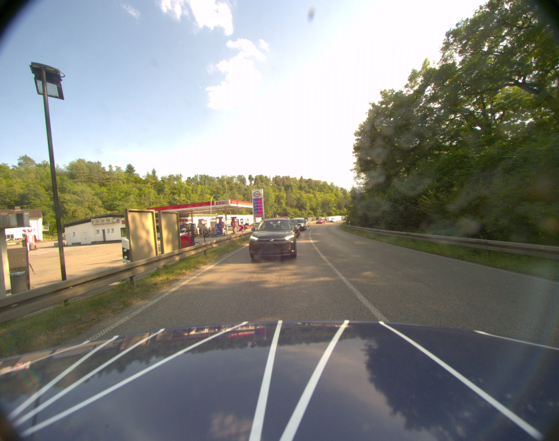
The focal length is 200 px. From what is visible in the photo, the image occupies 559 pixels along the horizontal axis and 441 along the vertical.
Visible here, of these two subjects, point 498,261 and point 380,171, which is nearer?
point 498,261

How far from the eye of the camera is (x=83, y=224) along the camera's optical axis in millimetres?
33594

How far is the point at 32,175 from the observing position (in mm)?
78103

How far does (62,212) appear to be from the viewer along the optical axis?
72561mm

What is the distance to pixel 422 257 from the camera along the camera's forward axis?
26.3 feet

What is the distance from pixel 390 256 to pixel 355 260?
2.00 m

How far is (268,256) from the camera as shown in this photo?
22.8 ft

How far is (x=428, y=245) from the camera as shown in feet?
30.7

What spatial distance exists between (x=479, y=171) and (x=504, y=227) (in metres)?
8.18

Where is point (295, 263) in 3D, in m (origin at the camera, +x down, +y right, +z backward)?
(1.53, 0.56, -7.41)

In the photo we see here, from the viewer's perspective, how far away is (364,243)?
12847 mm

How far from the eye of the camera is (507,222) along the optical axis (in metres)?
7.98

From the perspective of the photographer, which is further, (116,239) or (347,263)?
(116,239)

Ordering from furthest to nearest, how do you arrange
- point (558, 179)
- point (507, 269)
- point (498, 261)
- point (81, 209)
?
point (81, 209)
point (558, 179)
point (498, 261)
point (507, 269)

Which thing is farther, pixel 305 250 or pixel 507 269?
pixel 305 250

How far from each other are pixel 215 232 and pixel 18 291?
25320mm

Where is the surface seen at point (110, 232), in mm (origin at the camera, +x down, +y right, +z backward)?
(1675, -27982, -32270)

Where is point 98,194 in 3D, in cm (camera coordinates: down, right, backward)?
(-1088, -7107, -7651)

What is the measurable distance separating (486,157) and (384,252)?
38.8 feet

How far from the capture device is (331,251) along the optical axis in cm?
996

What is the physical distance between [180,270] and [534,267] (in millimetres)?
10477

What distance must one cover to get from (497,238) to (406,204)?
657cm

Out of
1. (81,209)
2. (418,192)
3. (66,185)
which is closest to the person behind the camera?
(418,192)
